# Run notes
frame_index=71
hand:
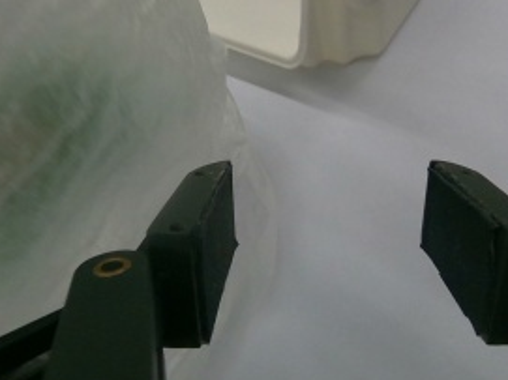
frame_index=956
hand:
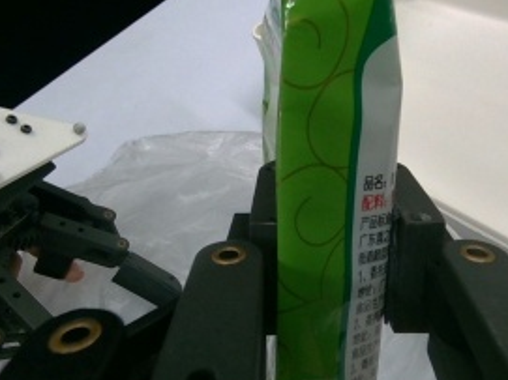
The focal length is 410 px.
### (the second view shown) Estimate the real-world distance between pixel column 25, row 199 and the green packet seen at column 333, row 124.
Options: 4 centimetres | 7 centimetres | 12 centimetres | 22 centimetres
22 centimetres

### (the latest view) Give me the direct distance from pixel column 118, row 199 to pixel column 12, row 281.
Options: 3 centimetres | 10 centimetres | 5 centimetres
10 centimetres

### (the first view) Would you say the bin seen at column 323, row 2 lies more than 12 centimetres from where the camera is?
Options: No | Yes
Yes

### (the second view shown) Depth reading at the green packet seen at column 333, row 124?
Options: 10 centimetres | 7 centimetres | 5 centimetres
7 centimetres

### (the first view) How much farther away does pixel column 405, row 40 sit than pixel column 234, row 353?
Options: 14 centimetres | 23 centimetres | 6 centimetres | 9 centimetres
6 centimetres

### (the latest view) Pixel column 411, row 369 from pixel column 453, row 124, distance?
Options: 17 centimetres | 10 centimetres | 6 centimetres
17 centimetres

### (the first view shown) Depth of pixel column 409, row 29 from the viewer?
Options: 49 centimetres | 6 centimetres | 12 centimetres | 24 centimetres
24 centimetres

